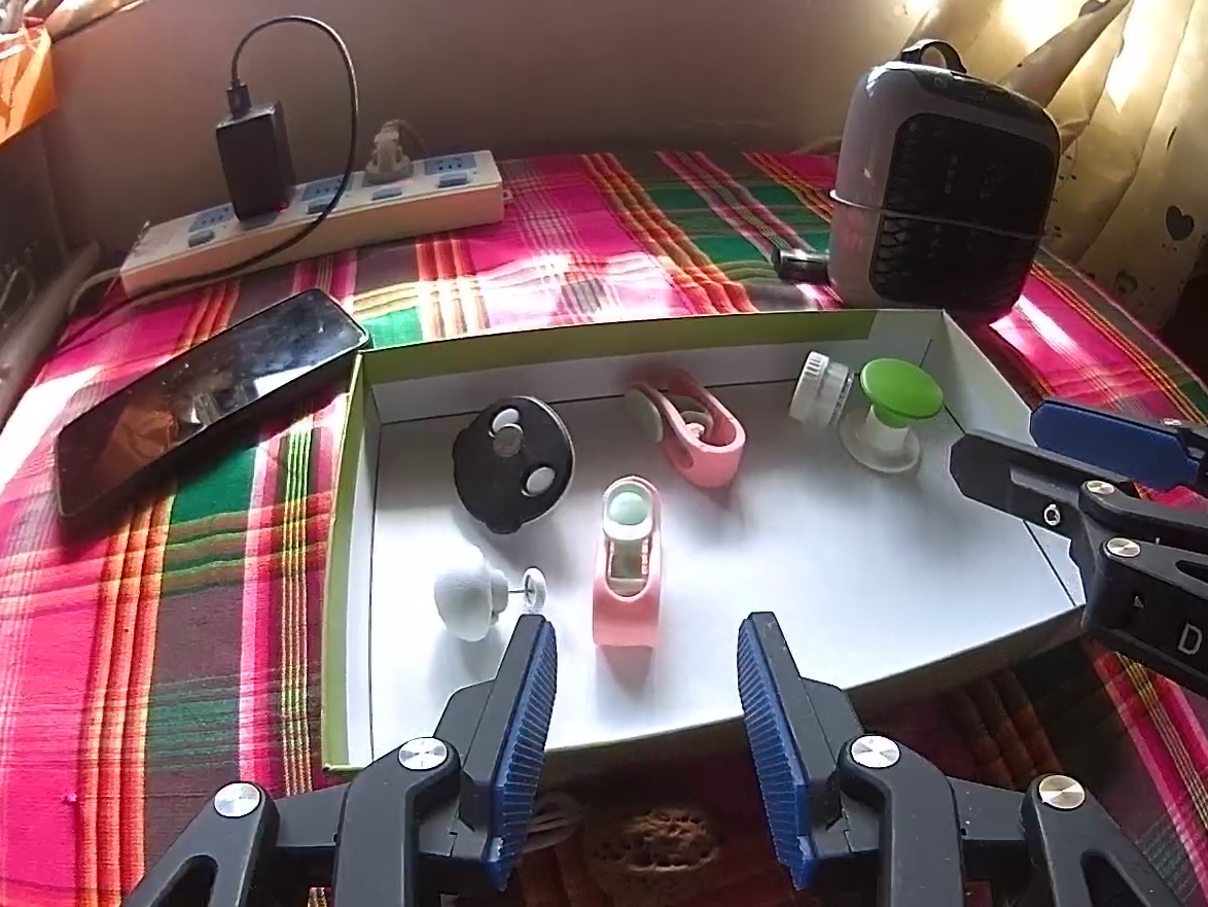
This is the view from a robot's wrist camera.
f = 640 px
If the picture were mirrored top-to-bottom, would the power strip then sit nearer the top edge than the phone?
no
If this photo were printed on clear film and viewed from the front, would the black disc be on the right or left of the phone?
right
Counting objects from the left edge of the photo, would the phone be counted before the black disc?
yes
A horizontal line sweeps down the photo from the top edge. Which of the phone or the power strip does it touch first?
the power strip
